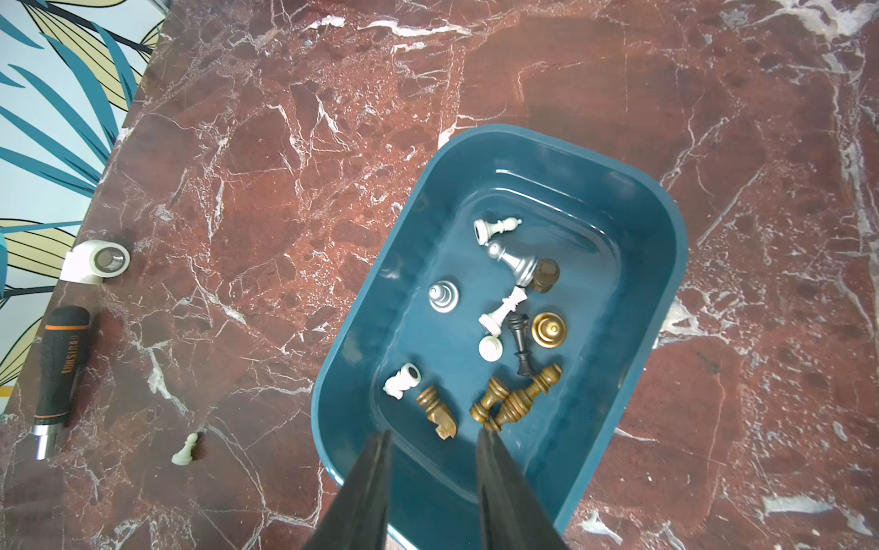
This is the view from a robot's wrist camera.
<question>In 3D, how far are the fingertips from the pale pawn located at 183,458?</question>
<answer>329mm</answer>
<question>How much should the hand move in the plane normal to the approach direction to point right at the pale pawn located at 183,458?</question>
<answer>left: 237mm and down: 192mm</answer>
